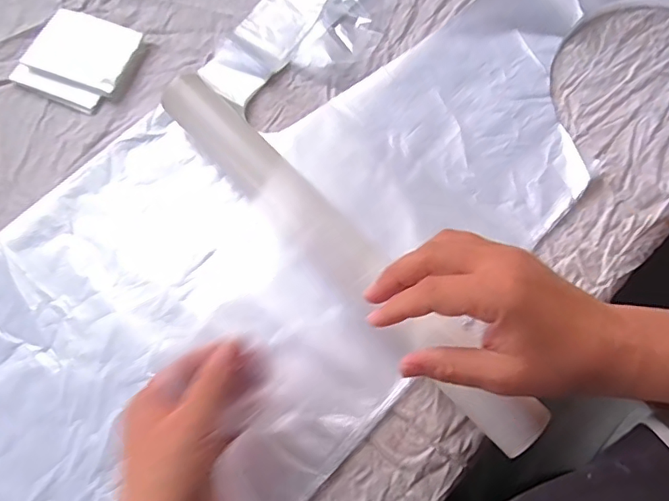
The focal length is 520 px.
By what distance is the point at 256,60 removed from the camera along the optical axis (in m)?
0.44

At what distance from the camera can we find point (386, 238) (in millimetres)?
376

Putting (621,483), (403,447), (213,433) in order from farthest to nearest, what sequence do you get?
(403,447), (213,433), (621,483)

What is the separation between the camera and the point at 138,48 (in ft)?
1.51

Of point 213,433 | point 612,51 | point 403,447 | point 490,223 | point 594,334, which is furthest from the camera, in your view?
point 612,51

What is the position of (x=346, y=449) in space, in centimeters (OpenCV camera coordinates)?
(0.8, 13.3, 34.5)

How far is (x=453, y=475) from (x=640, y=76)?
356 millimetres

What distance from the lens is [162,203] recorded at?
416 millimetres

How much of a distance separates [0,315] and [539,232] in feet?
1.32

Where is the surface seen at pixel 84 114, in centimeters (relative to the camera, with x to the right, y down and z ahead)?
(-20.9, -11.5, 45.0)

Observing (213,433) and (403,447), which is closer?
(213,433)

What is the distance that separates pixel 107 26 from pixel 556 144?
1.293 feet

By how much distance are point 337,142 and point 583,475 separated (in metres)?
0.31

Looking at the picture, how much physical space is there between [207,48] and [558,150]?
31.0 centimetres

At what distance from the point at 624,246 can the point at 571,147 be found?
0.09m

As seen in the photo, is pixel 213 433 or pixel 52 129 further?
pixel 52 129

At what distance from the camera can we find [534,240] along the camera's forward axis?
378 mm

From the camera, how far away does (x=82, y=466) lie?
35.7 cm

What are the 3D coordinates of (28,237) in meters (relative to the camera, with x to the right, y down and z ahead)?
(-0.231, -0.010, 0.411)

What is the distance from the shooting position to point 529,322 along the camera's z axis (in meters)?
0.24

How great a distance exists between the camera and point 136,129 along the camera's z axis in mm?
439

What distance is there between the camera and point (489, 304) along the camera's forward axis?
9.47 inches

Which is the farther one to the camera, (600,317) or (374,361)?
(374,361)
